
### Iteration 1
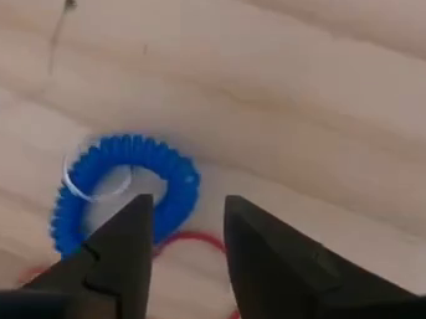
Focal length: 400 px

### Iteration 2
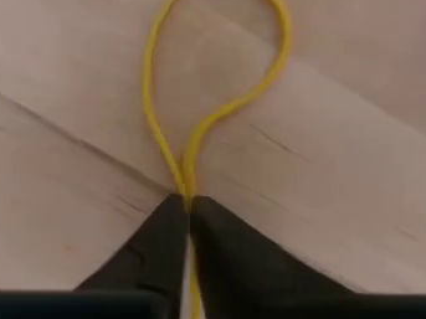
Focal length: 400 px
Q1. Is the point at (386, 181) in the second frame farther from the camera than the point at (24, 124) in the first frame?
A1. no

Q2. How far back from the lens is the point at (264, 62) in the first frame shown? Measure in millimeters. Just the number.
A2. 132

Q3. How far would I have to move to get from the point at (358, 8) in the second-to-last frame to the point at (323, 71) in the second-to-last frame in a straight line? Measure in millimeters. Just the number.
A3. 21

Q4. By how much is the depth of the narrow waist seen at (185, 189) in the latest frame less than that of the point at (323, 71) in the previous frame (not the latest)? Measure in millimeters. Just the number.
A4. 25

